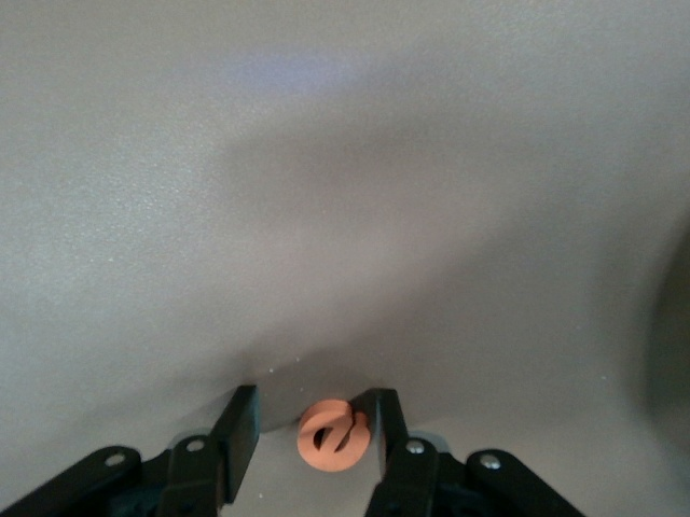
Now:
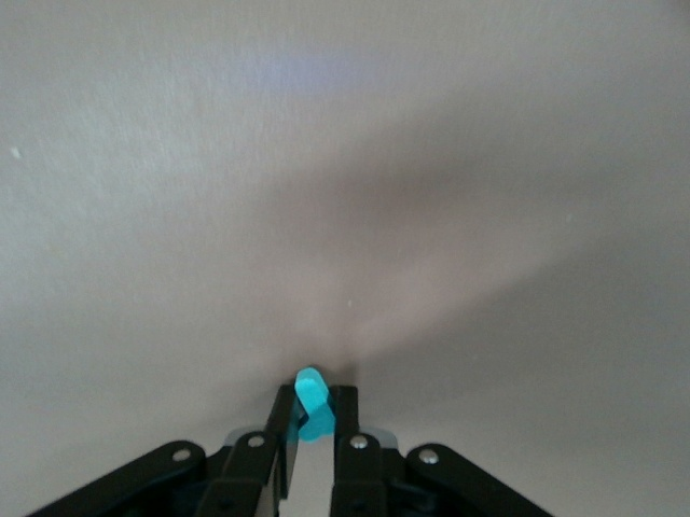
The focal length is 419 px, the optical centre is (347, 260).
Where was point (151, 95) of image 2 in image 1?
out of view
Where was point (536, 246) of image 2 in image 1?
out of view
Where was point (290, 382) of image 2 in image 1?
on the gripper
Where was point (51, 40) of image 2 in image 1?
out of view
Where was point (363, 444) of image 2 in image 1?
on the gripper
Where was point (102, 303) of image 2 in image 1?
out of view
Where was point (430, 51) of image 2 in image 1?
out of view
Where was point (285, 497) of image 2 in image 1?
on the gripper
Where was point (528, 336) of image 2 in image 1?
out of view
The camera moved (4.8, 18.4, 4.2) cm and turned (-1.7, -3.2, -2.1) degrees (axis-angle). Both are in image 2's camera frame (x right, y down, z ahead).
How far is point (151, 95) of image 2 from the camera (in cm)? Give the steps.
In image 1: out of view, so can't triangulate
Estimated depth ~ 13.6 cm
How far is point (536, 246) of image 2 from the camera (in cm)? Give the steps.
In image 1: out of view, so can't triangulate
Estimated depth ~ 14.6 cm
